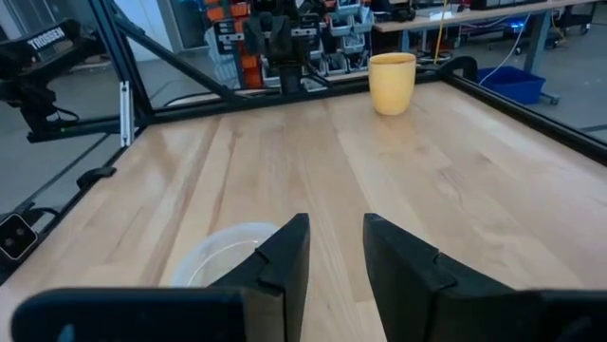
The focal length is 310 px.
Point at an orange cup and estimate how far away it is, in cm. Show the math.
Position in the image: (391, 82)
Edge pixels: (392, 52), (392, 115)
Size in the image = 115 - 52 = 63 px
Physical size: about 12.2 cm
Distance = focal length * physical size / size in the image = 310 * 12.2 / 63 = 60.0 cm
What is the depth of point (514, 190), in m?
0.366
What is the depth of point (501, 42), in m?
4.051
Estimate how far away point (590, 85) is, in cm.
266.8
